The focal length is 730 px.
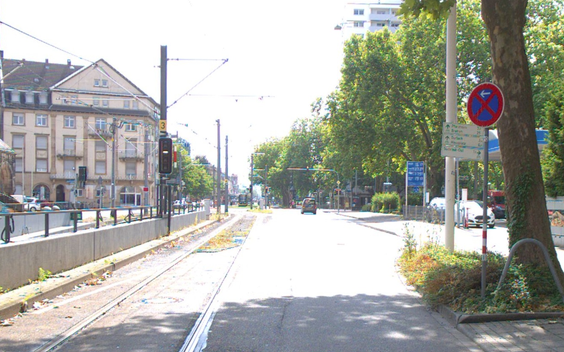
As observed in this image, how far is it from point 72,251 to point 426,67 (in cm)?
5501

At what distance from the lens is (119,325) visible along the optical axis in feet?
29.2

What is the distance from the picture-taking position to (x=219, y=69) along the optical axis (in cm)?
2858

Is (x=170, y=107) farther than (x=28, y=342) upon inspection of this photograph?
Yes

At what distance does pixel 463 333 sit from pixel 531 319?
0.99m

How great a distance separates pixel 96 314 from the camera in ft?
32.1

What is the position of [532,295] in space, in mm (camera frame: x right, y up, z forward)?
(3347, -1523, 9568)

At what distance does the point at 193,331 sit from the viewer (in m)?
8.68

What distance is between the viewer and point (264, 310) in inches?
402

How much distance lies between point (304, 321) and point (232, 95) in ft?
65.2

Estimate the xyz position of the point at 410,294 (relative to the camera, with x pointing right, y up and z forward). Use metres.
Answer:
(2.17, -1.91, 12.20)

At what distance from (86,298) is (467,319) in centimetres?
576

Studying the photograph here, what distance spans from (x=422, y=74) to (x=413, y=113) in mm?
4386

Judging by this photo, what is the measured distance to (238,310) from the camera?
10.2 m

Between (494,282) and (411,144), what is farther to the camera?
(411,144)

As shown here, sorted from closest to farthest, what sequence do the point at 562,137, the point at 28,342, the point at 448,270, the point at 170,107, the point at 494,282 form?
the point at 28,342
the point at 494,282
the point at 448,270
the point at 562,137
the point at 170,107

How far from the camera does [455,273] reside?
438 inches

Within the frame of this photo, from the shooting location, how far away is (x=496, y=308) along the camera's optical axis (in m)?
9.39

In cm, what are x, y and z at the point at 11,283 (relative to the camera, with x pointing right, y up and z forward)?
(-404, -153, 1105)

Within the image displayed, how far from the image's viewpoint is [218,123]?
58.6 m

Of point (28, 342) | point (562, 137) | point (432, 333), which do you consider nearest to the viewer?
point (28, 342)

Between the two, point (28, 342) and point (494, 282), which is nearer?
point (28, 342)

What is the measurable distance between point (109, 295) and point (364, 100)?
5757 cm
